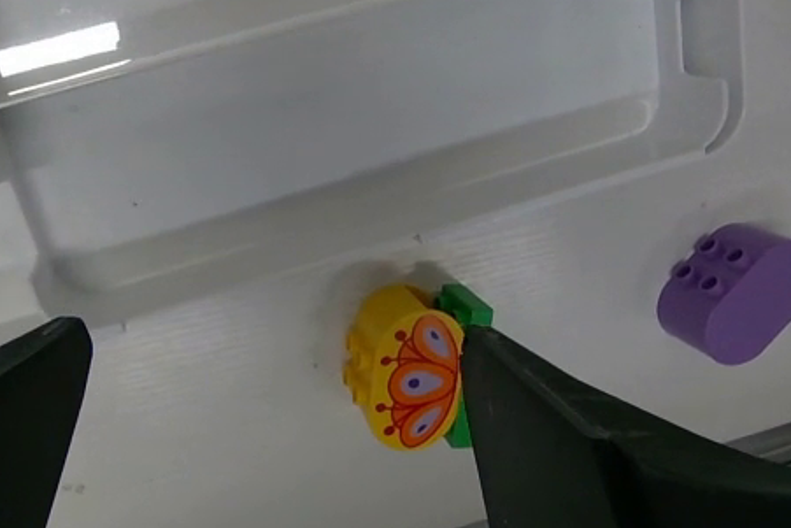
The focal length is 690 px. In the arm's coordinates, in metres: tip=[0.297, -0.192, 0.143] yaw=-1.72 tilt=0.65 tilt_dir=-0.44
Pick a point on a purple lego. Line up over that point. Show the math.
Purple lego: pixel (746, 281)
Spot straight below the gripper: (214, 219)
Offset right in the picture ≈ 0.224 m
Offset up in the picture ≈ -0.029 m
Picture right, in the arm's axes = (cos(yaw), sin(yaw)) = (cos(-1.72), sin(-1.72)) = (-0.149, -0.989)
Picture up, in the arm's axes = (-sin(yaw), cos(yaw)) = (0.989, -0.149)
Move = offset right × picture right + offset up × picture up = 0.224 × (-0.149, -0.989) + (-0.029) × (0.989, -0.149) = (-0.062, -0.217) m
New position = tip + move = (0.297, -0.192) + (-0.062, -0.217) = (0.235, -0.409) m
Length of the move = √((-0.062)² + (-0.217)²) = 0.226 m
Lined up before the move (within 0.02 m)? 0.226 ≥ 0.02, so no
